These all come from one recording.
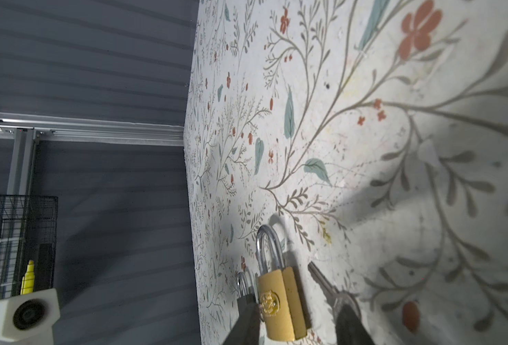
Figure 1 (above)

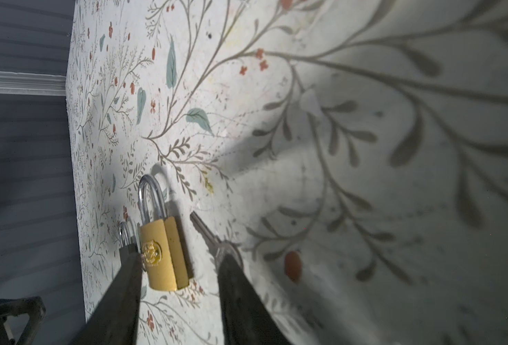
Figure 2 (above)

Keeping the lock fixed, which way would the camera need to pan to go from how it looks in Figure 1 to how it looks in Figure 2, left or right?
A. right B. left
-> A
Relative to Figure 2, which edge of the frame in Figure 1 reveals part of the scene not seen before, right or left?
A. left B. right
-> A
